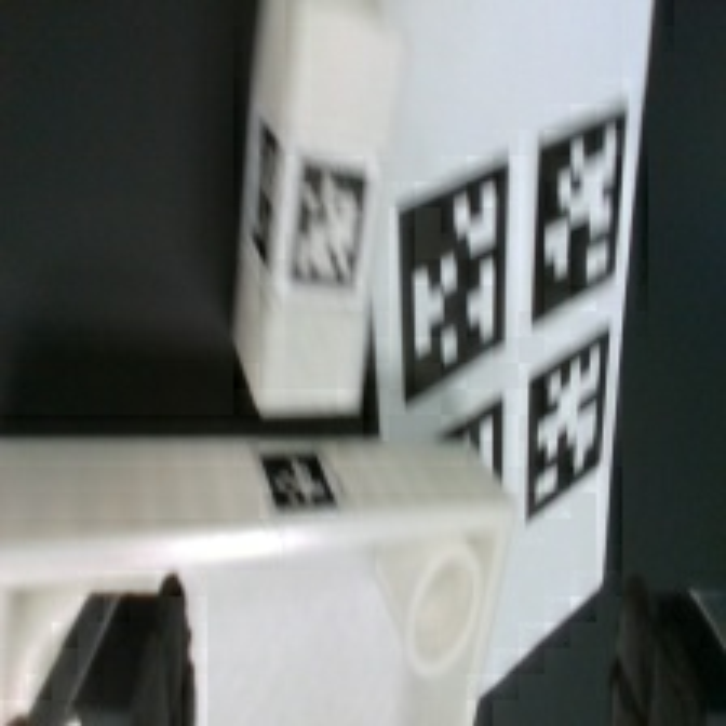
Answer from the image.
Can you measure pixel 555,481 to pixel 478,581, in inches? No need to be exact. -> 3 inches
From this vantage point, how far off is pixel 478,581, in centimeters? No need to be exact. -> 20 centimeters
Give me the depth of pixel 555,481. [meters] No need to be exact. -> 0.26 meters
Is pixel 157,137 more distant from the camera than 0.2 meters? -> no
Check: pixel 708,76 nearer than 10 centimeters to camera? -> no
